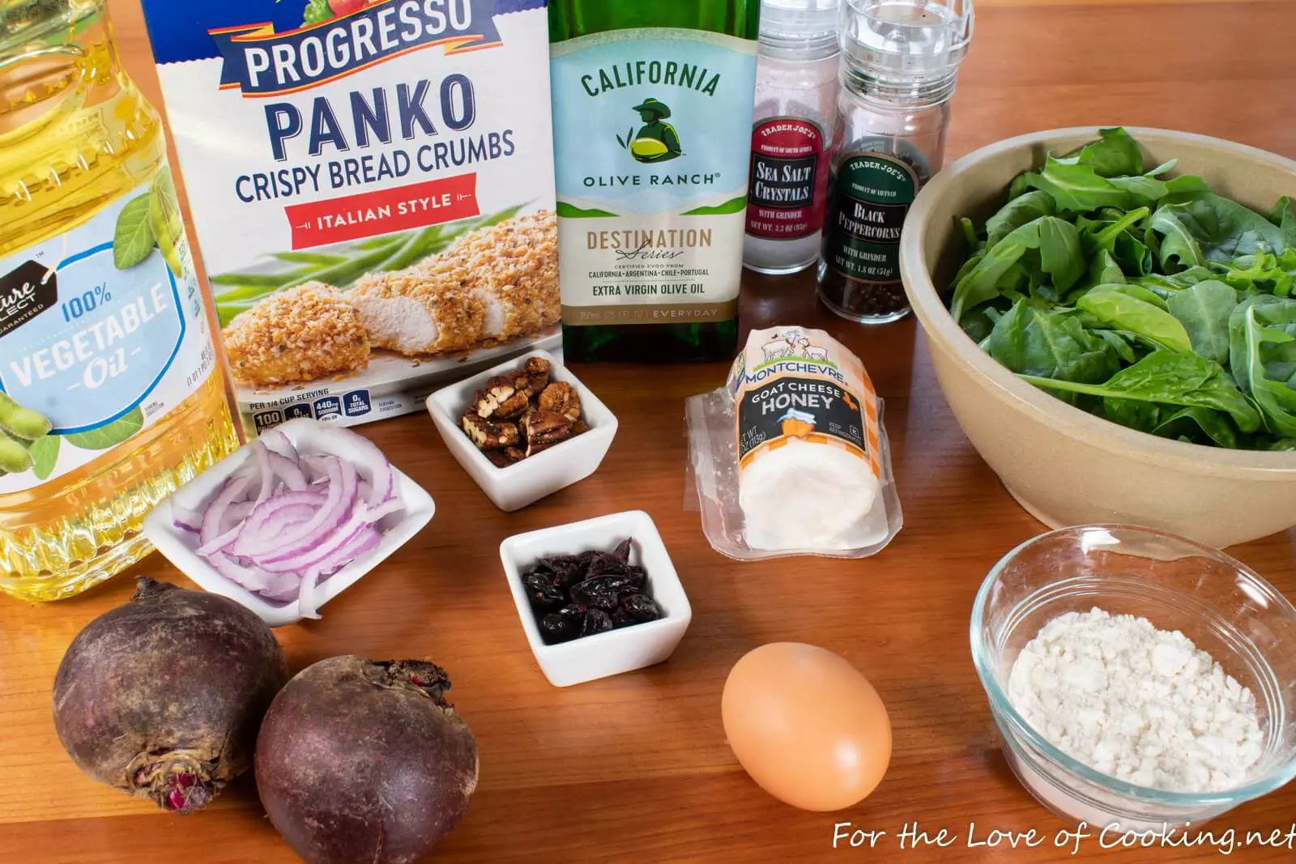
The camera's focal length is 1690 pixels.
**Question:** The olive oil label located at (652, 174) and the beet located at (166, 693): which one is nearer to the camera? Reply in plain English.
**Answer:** The nearer one is the beet.

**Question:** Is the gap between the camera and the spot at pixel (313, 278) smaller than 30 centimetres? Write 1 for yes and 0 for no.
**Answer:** 0

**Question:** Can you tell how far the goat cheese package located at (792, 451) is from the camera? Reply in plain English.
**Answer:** It's roughly 59.1 centimetres from the lens.

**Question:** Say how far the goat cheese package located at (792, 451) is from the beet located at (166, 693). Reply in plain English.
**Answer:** Roughly 22.4 centimetres.

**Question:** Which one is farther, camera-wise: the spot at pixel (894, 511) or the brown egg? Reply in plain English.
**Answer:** Probably the spot at pixel (894, 511).

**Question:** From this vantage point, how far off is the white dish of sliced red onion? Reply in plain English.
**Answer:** It's about 58.1 centimetres away.

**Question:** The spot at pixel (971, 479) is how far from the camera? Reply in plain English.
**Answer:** Looks like 64.6 centimetres.

